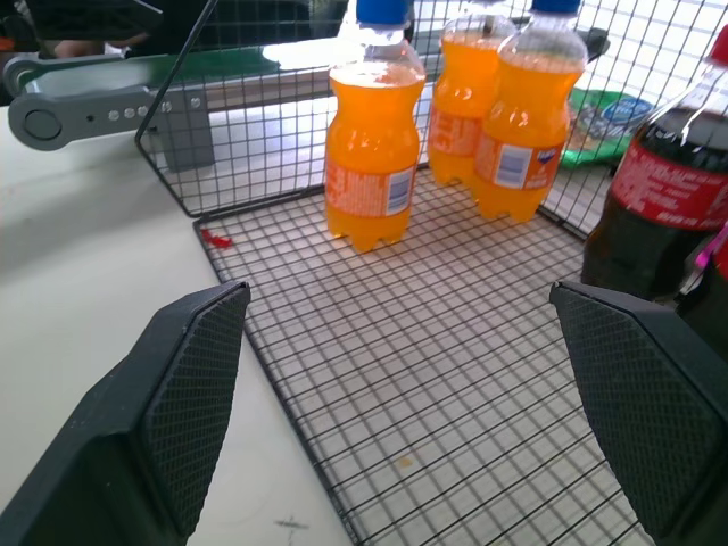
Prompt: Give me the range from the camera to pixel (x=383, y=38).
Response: roughly 25.2 centimetres

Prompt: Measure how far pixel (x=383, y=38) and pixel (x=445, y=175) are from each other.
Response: roughly 16.3 centimetres

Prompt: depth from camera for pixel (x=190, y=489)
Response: roughly 6.7 centimetres

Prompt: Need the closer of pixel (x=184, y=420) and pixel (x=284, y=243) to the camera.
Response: pixel (x=184, y=420)

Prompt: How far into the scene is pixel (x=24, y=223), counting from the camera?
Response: roughly 34.6 centimetres

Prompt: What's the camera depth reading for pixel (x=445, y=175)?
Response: roughly 39.6 centimetres

